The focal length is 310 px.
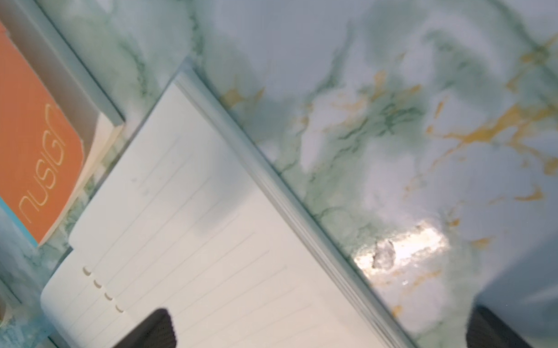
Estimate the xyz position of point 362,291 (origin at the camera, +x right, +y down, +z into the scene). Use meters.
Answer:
(0.030, 0.038, 0.108)

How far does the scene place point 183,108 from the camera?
11.3cm

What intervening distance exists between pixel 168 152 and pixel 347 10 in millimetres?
85

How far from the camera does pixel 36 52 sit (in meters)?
0.132

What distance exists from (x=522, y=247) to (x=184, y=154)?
11.3cm

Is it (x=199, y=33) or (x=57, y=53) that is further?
(x=57, y=53)

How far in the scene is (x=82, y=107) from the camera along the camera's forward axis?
131 millimetres

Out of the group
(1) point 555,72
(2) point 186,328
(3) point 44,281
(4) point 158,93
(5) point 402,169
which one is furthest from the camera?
(3) point 44,281

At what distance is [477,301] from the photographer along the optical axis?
90mm

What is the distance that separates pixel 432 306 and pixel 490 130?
5.7cm

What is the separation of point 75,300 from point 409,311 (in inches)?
8.66

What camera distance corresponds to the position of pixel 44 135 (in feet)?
0.505

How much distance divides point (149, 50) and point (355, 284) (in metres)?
0.106

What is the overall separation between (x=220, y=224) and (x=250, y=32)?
7.1 centimetres

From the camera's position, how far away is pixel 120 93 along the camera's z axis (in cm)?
12.6

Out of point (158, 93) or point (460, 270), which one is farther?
point (158, 93)

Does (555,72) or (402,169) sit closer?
(555,72)

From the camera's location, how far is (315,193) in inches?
3.99

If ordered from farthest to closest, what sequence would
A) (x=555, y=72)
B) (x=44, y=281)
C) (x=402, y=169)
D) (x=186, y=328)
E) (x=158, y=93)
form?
(x=44, y=281), (x=186, y=328), (x=158, y=93), (x=402, y=169), (x=555, y=72)

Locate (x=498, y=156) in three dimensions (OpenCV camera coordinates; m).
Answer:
(0.055, -0.004, 0.072)

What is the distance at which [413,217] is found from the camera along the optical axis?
89 mm

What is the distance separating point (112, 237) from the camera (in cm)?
17.0

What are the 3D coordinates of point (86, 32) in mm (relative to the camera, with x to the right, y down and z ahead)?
(-73, -51, 121)
